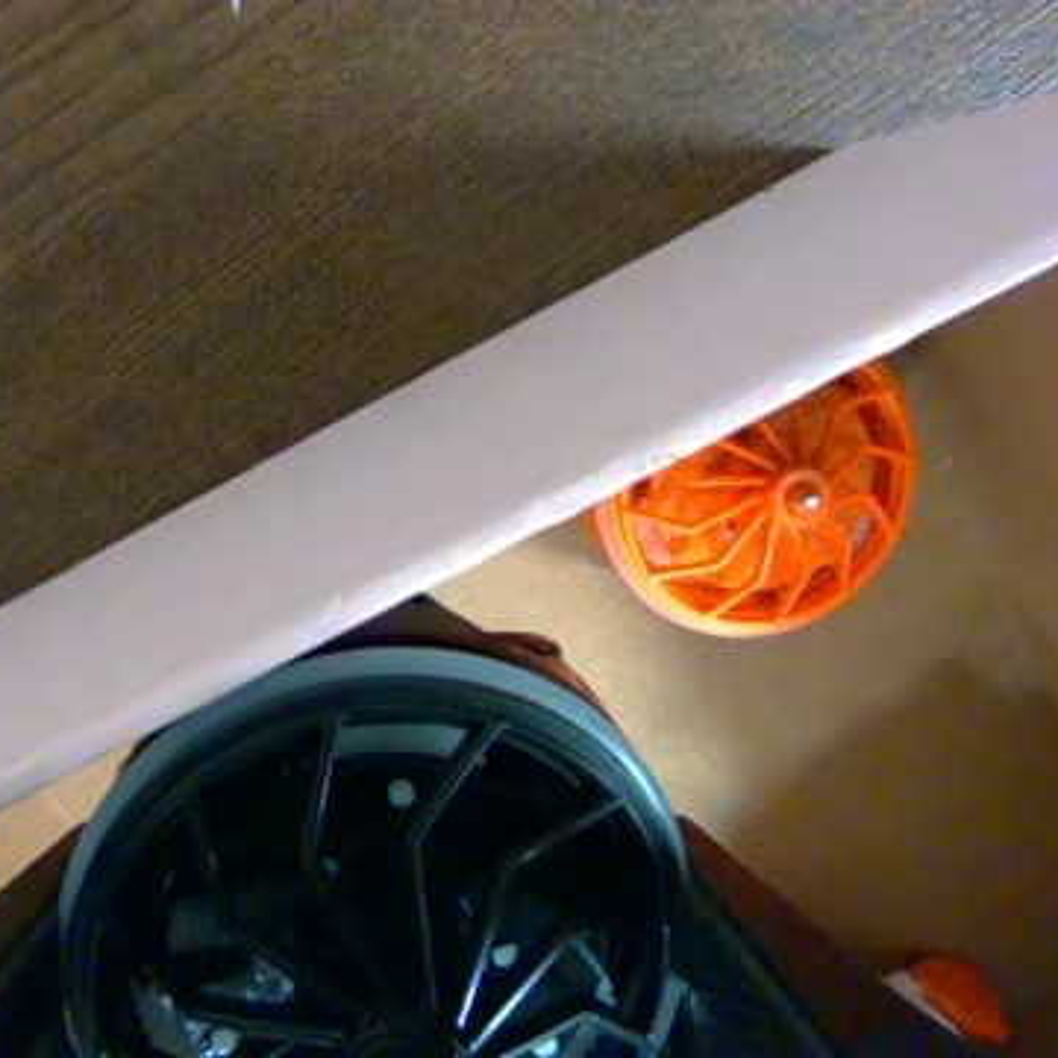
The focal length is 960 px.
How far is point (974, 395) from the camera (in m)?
0.169
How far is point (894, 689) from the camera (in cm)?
18.8
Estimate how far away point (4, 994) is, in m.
0.066
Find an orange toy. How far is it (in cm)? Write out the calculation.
Position in the image: (750, 533)
Edge pixels: (642, 594), (913, 453)
Size in the image = √((913 − 642)² + (594 − 453)²) = 305 px
Real size ≈ 4.9 cm
Distance = focal length × real size ÷ size in the image = 960 × 4.9 ÷ 305 = 15.4 cm
